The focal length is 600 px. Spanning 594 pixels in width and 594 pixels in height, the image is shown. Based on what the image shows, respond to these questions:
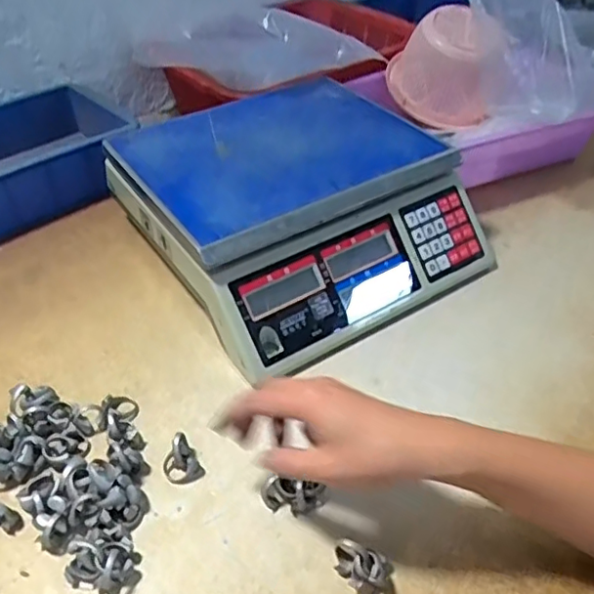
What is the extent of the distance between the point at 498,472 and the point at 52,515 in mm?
282

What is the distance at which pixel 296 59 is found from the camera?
2.330 feet

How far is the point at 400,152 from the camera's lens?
0.585m

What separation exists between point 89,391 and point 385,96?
0.518 meters

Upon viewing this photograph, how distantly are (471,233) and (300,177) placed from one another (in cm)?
18.0

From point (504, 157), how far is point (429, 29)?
0.573 feet

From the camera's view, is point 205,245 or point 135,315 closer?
point 205,245

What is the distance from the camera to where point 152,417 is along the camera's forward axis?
47.4 cm

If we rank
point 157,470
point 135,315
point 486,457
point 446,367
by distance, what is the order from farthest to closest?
point 135,315 > point 446,367 > point 157,470 > point 486,457

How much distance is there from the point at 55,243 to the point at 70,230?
2.9 cm

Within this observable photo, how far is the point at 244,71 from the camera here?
75.4 centimetres

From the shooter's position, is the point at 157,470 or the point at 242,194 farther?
the point at 242,194

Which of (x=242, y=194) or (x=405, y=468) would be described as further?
(x=242, y=194)

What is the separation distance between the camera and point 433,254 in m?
0.572

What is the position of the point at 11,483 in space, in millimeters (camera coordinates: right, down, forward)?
(-206, 134, 429)

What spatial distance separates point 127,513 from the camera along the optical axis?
0.406 meters

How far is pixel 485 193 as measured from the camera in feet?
2.312

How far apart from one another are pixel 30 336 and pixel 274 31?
1.375ft

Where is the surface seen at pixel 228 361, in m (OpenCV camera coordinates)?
(-0.059, 0.056, 0.512)

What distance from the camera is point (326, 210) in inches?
20.24

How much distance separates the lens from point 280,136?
1.981ft

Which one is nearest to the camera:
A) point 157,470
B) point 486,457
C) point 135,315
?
point 486,457

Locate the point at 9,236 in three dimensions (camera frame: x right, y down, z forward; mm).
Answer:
(-318, -66, 659)
